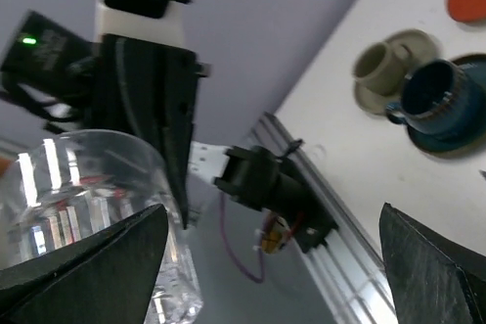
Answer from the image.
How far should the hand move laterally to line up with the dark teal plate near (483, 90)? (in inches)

9.3 in to the right

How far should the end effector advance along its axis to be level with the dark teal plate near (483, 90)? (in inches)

about 10.9 in

